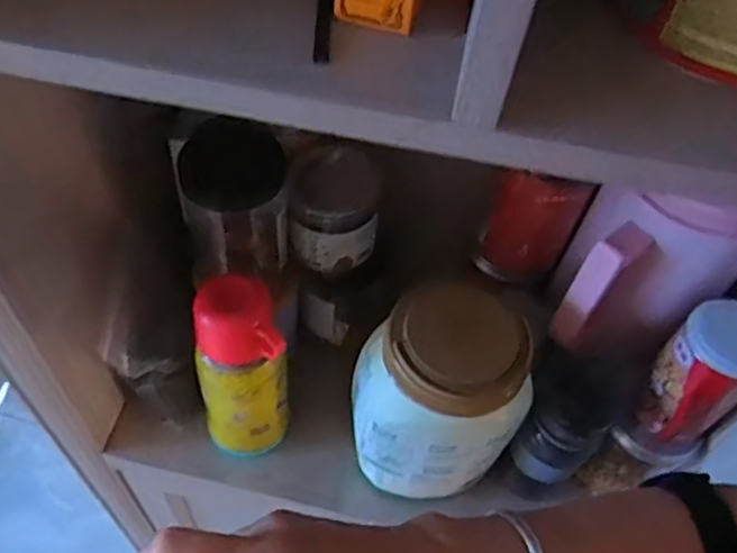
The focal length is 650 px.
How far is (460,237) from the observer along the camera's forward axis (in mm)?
624

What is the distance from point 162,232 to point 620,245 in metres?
0.399

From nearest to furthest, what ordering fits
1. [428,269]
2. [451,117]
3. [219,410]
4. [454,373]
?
[451,117] → [454,373] → [219,410] → [428,269]

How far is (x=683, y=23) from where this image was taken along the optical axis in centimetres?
28.5

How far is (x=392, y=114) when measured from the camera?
27.5cm

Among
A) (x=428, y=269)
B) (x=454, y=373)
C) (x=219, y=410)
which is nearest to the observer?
(x=454, y=373)

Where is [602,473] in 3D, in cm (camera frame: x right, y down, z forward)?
(21.9, 18.5, 62.9)

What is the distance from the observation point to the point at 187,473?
667 mm

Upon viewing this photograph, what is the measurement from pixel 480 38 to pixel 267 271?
1.259 feet

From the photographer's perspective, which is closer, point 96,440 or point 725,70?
point 725,70

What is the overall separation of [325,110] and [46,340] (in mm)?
321

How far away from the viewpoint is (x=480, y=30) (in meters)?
0.239

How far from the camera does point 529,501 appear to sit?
0.635 metres

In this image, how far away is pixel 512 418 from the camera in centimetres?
53.1

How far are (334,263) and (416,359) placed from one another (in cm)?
14.7

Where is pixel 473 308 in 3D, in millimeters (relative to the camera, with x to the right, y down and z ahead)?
(79, 24, 500)

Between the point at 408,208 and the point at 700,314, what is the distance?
0.836ft

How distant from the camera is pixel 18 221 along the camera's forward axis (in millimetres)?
418

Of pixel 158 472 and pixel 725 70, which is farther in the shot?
pixel 158 472

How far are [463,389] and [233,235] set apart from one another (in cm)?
22.2

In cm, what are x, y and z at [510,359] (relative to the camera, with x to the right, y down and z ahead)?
(10.5, 6.1, 49.2)

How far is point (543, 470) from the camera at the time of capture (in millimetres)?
576

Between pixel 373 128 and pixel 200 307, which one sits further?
pixel 200 307
